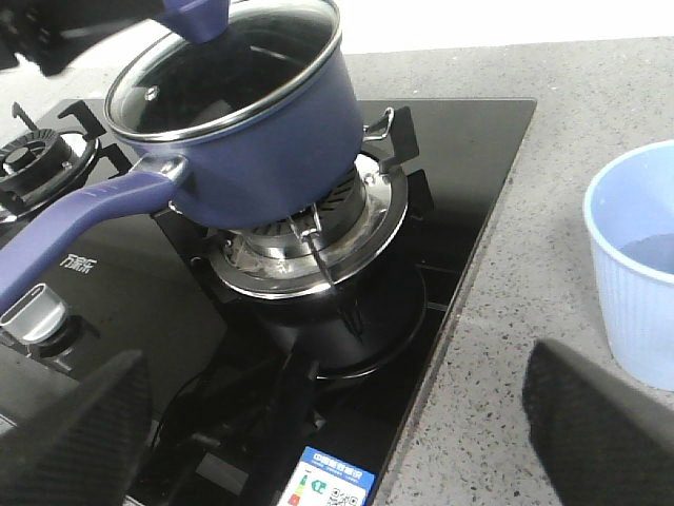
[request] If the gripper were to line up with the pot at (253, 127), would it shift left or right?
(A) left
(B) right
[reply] A
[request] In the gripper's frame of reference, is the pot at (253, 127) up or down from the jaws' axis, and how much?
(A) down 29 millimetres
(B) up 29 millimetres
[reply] B
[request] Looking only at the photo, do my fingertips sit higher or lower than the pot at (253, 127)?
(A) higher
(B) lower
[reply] B
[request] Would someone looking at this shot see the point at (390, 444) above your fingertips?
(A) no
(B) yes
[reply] A
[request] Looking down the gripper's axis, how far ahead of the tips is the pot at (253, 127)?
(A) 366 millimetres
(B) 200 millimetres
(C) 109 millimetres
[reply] B
